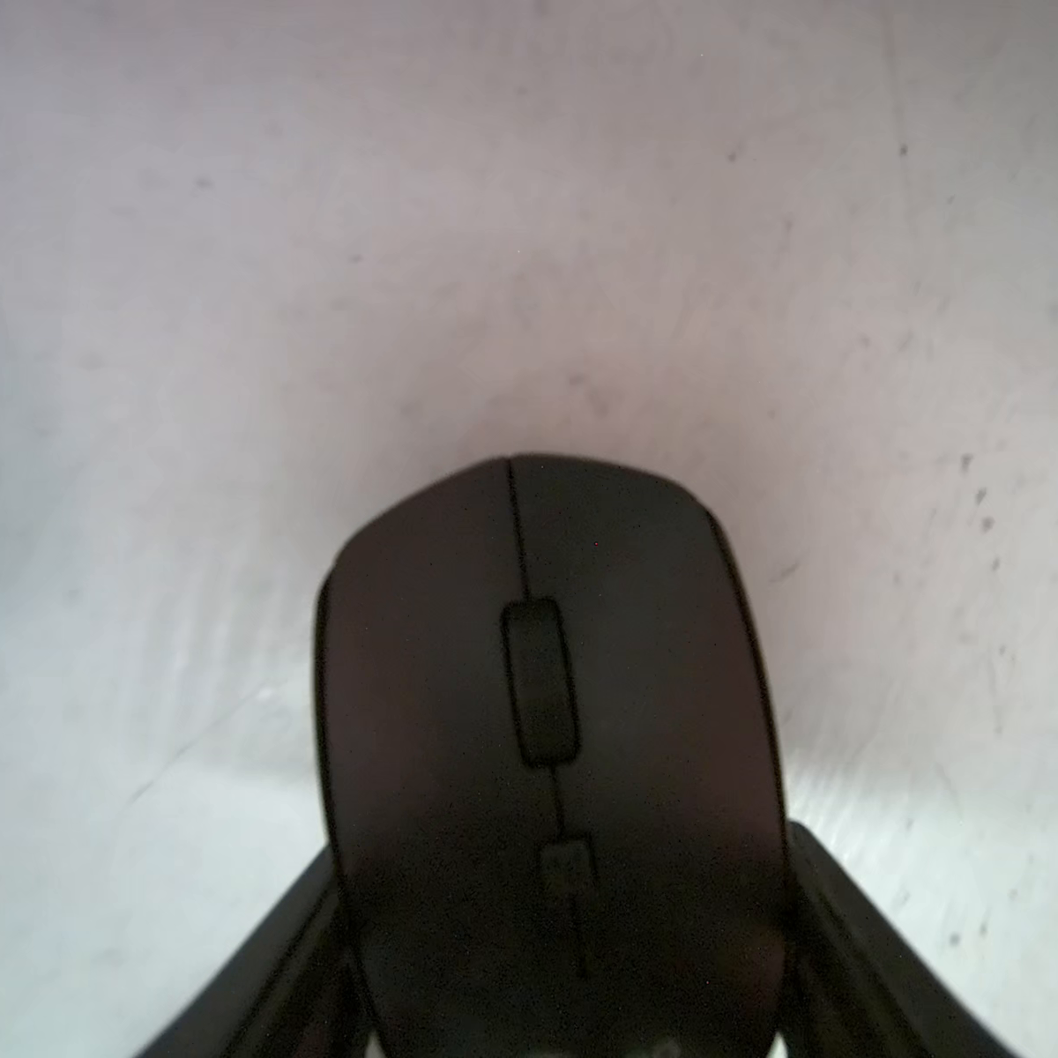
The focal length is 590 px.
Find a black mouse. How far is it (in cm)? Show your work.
Location: (555, 809)
Opposite edges: (322, 777), (775, 748)
Span in the image = sqrt((775 - 322)**2 + (777 - 748)**2) = 454 px
Physical span ~ 5.7 cm
Distance from the camera = focal length * physical span / span in the image = 590 * 5.7 / 454 = 7.4 cm
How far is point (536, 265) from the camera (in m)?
0.086
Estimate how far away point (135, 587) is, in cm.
9.5
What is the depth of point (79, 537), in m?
0.093
